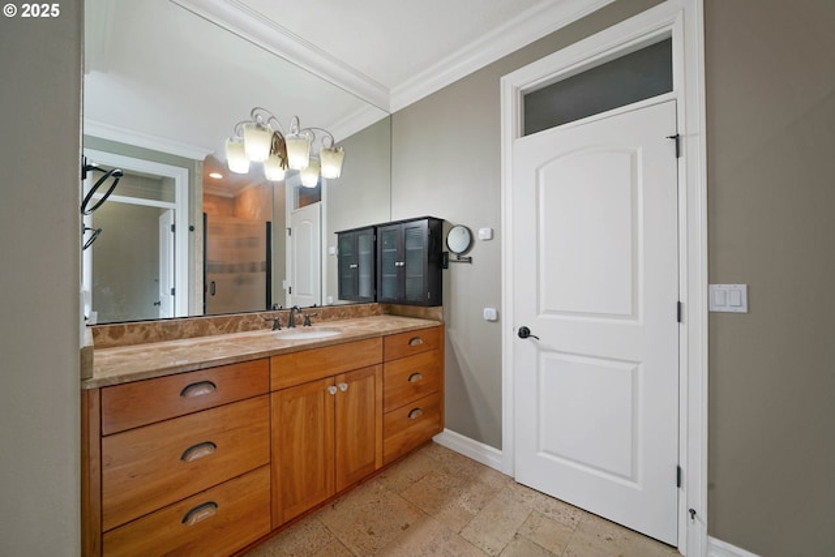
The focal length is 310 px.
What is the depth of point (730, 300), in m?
1.316
